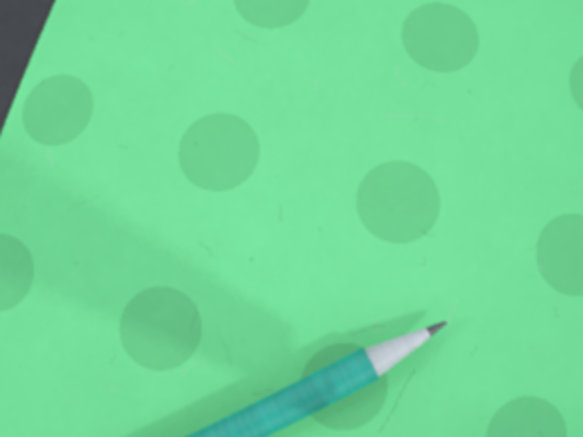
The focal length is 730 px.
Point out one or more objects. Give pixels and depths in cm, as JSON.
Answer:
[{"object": "pen", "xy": [252, 422], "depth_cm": 16.6}]

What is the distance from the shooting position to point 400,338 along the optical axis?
172mm

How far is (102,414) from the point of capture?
0.177 metres

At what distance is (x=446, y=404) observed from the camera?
0.173 m

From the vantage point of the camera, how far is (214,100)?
0.634 feet

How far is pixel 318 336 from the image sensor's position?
179 mm

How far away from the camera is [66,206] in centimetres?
18.9
